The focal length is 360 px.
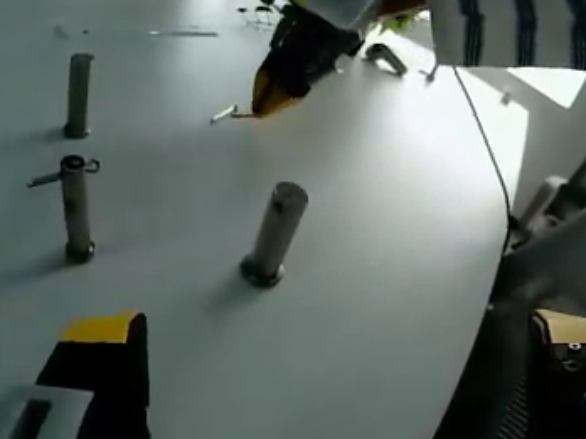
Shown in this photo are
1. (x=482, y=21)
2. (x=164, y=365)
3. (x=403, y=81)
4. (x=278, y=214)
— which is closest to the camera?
(x=164, y=365)

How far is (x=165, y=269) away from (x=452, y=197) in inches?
13.17

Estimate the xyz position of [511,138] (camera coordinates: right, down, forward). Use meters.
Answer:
(0.572, -0.198, 0.798)

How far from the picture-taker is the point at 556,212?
121.9cm

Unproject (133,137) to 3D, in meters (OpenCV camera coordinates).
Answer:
(-0.137, -0.065, 0.279)

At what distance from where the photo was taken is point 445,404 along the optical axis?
18.6cm

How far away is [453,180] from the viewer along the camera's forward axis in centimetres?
44.1

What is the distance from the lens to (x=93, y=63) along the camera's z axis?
0.345 metres

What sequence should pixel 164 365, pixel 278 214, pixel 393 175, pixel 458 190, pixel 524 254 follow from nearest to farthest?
pixel 164 365, pixel 278 214, pixel 524 254, pixel 393 175, pixel 458 190

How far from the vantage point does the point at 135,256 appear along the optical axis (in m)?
0.198

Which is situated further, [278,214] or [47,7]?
[47,7]

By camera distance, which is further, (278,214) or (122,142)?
(122,142)

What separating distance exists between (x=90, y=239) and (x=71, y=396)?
0.310 feet

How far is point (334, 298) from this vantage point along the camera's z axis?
9.00 inches

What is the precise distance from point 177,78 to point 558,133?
7.770ft

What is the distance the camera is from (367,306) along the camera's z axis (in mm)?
232

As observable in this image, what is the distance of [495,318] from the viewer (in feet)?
0.920

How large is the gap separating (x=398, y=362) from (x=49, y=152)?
28.5cm

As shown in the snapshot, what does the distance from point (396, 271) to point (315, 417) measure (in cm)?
14.0

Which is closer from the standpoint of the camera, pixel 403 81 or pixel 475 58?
pixel 475 58

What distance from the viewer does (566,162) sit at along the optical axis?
6.006 feet

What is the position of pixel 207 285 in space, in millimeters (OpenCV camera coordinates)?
(-50, 39, 205)

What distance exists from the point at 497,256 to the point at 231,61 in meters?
0.446
